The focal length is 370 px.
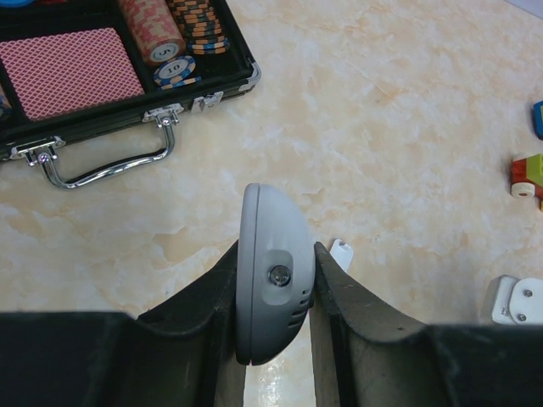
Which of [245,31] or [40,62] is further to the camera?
[245,31]

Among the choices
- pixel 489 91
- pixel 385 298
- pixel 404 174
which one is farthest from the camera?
pixel 489 91

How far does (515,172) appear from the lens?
50.0 cm

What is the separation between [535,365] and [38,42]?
0.359m

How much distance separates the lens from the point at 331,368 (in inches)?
2.91

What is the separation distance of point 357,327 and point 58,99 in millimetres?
301

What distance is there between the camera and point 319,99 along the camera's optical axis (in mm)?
413

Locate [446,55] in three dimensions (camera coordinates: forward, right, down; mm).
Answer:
(521, 253, -214)

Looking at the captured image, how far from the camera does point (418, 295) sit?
0.406 meters

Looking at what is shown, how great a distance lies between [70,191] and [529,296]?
37.4 centimetres

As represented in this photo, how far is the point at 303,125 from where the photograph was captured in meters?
0.396

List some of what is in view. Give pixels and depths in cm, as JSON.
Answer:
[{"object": "remote control", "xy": [271, 224], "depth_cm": 8.8}]

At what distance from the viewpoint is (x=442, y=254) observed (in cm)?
43.3

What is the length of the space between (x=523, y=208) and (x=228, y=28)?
0.466 metres

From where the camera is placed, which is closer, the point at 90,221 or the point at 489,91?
the point at 90,221

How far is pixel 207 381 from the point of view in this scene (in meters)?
0.060

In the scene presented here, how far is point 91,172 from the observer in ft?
0.967

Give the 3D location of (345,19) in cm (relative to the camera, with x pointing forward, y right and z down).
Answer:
(45.7, 9.3, -23.1)
